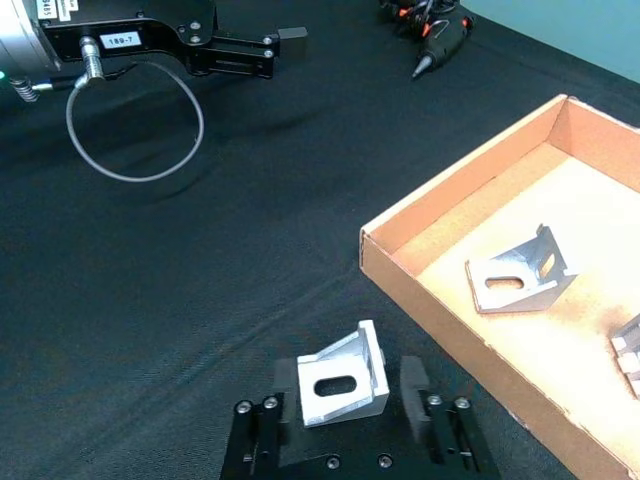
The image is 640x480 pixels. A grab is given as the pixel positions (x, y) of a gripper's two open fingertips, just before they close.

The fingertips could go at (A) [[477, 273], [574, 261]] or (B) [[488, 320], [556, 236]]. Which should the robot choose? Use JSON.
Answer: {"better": "A", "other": "slips"}

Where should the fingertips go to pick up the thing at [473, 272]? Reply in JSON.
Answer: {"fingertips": [[506, 231], [547, 327]]}

